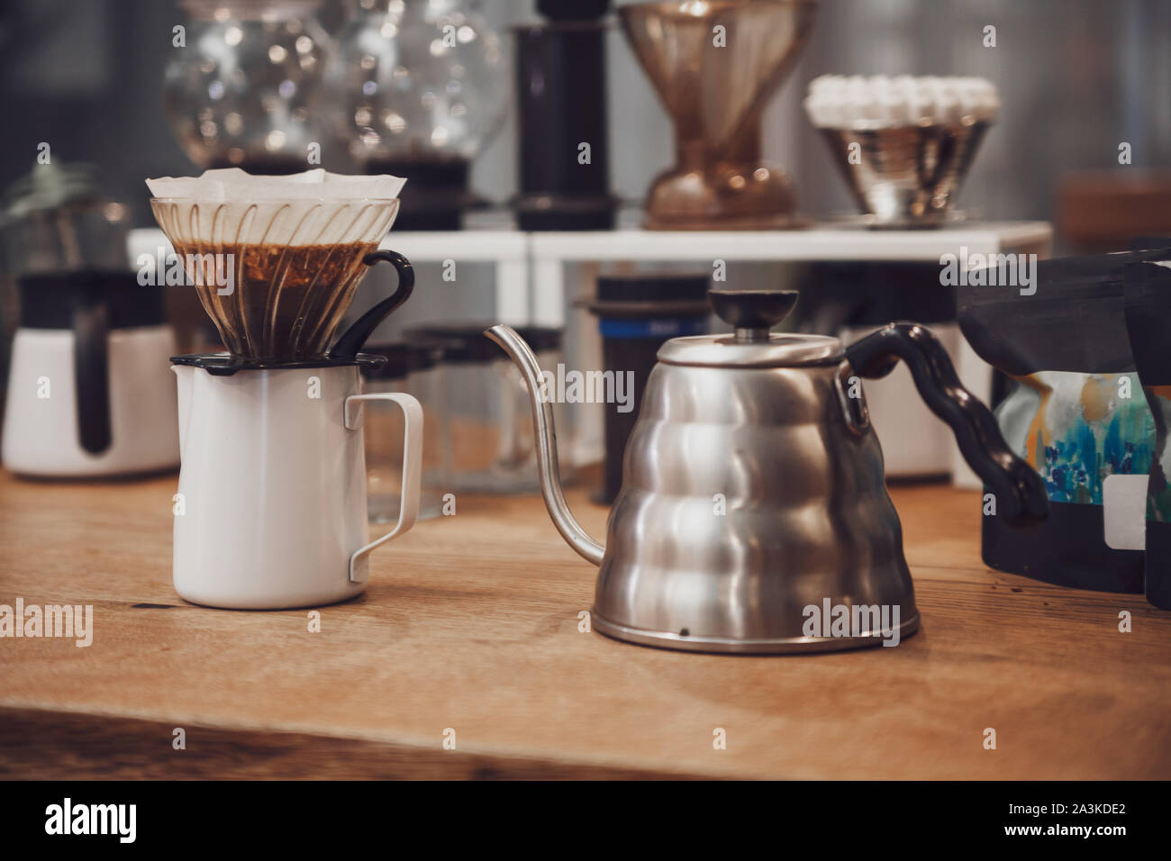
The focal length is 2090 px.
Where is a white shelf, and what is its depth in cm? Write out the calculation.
Pixel: (789, 242)
Endpoints: (533, 246), (1049, 239)
Span in the image = sqrt((1049 - 533)^2 + (246 - 239)^2) = 516 px
Actual span ≈ 36.2 cm
Depth = focal length * actual span / span in the image = 2090 * 36.2 / 516 = 146.6 cm
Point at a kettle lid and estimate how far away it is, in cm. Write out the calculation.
Pixel: (752, 336)
Endpoints: (660, 348), (836, 339)
Span in the image = sqrt((836 - 660)^2 + (348 - 339)^2) = 176 px
Actual span ≈ 8.8 cm
Depth = focal length * actual span / span in the image = 2090 * 8.8 / 176 = 104.5 cm
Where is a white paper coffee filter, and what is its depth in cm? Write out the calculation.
Pixel: (276, 207)
Endpoints: (153, 207), (397, 207)
Span in the image = 397 - 153 = 244 px
Actual span ≈ 12.8 cm
Depth = focal length * actual span / span in the image = 2090 * 12.8 / 244 = 109.6 cm
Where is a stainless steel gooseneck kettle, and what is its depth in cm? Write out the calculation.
Pixel: (766, 486)
Endpoints: (565, 533), (1000, 439)
Span in the image = sqrt((1000 - 565)^2 + (533 - 439)^2) = 445 px
Actual span ≈ 22.2 cm
Depth = focal length * actual span / span in the image = 2090 * 22.2 / 445 = 104.3 cm
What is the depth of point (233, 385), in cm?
110.6
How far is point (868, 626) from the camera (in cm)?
104.5
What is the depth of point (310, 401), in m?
1.111
